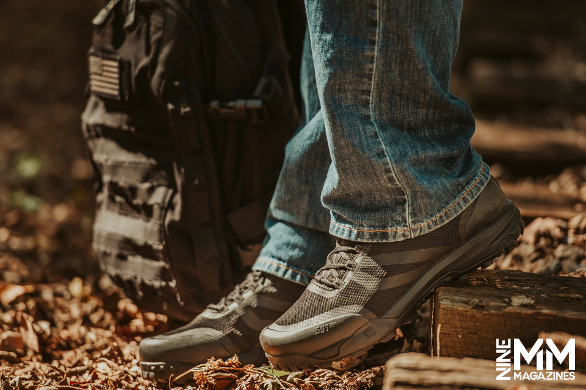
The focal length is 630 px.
Guess how far the rubber outsole near [416, 298] is from the lens. -> Somewhere near 24.6in.
how far apart the hiking shoe near [387, 286] and the rubber outsole near [416, 298] -> They're about 1.3in apart.
what is distance of the plastic side-release buckle to the camera -> 29.5in or so.
How much distance lies between the mesh shoe upper near [383, 268] and the plastic side-release buckle near [239, 111], point to point? -> Estimated: 10.4in.
In three-dimensional space, how far apart are the denim hem near [417, 230] and the shoe toe cap near [309, 335]? -> Straight line: 5.8in.
Say the depth of the shoe toe cap near [309, 335]. -> About 24.5in.
Report the depth value at the mesh shoe upper near [383, 268]. -> Close to 24.3in.
Q: distance between point [390, 118] and point [222, 194]? -> It comes to 10.6in.
